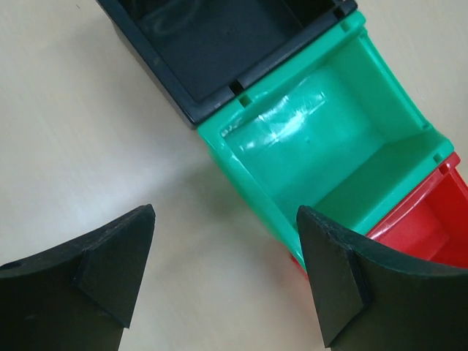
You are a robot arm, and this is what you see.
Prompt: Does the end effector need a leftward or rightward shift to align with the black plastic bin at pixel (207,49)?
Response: left

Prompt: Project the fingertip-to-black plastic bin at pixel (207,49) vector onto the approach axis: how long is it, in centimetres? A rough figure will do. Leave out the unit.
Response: 17

